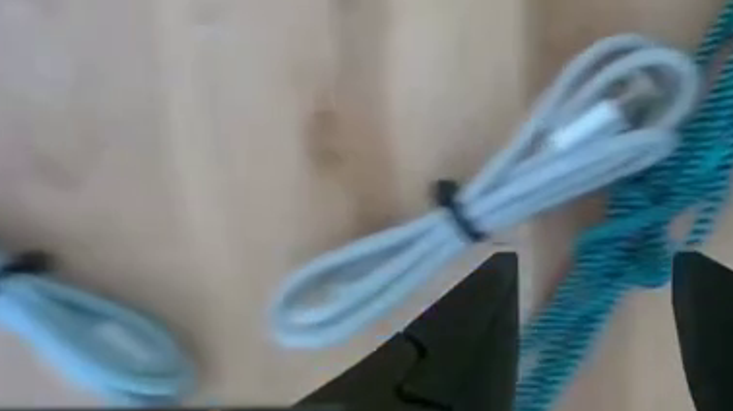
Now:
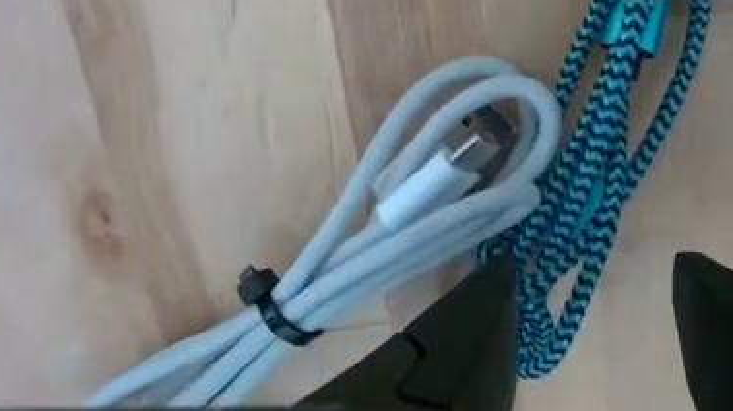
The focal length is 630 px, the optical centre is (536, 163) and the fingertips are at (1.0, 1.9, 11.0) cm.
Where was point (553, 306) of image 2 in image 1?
[674, 234]
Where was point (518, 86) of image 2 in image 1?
[667, 56]
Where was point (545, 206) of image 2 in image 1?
[673, 160]
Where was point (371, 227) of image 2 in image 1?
[541, 153]
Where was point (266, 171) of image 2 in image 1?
[457, 105]
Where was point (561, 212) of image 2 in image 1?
[685, 166]
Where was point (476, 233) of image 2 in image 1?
[625, 166]
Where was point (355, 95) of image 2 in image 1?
[535, 53]
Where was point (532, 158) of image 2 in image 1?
[673, 111]
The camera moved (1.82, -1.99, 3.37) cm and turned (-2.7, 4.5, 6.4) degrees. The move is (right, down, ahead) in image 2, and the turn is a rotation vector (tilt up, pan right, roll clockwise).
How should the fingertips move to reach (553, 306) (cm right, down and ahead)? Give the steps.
Same point in image 1: (674, 234)
Lens distortion: small
Corrected for the turn = (674, 234) rotated by (2.7, -4.5, -6.4) degrees = (628, 191)
Parallax in y = 191 − 306 = -115 px
Pixels from centre = 191 − 163 = 28 px
Depth = (focal length × move down − pixels from centre × move ahead) / parallax = (630 × (-1.99) − 28 × 3.37) / (-115) = (-1253.7 − 94.36) / (-115) = -1348.06 / (-115) = 11.7 cm
Right of the camera = (x − centre x) × depth / focal length = (553 − 536) × 11.7 / 630 = 0.3 cm
Down from the camera = (y − centre y) × depth / focal length = (306 − 163) × 11.7 / 630 = 2.7 cm
Offset = (right, down, depth) − fingertips = (0.3, 2.7, 11.7) − (1.0, 1.9, 11.0) = (-0.7, 0.8, 0.7) cm
Between the fingers? yes
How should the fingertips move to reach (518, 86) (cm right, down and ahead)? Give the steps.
Same point in image 1: (667, 56)
Lens distortion: small
Corrected for the turn = (667, 56) rotated by (2.7, -4.5, -6.4) degrees = (603, 16)
Parallax in x = 603 − 518 = 85 px
Pixels from centre = 603 − 536 = 67 px
Depth = (focal length × move right − pixels from centre × move ahead) / parallax = (630 × 1.82 − 67 × 3.37) / 85 = (1146.6 − 225.79) / 85 = 920.81 / 85 = 10.8 cm
Right of the camera = (x − centre x) × depth / focal length = (518 − 536) × 10.8 / 630 = -0.3 cm
Down from the camera = (y − centre y) × depth / focal length = (86 − 163) × 10.8 / 630 = -1.3 cm
Offset = (right, down, depth) − fingertips = (-0.3, -1.3, 10.8) − (1.0, 1.9, 11.0) = (-1.3, -3.2, -0.2) cm
Between the fingers? no
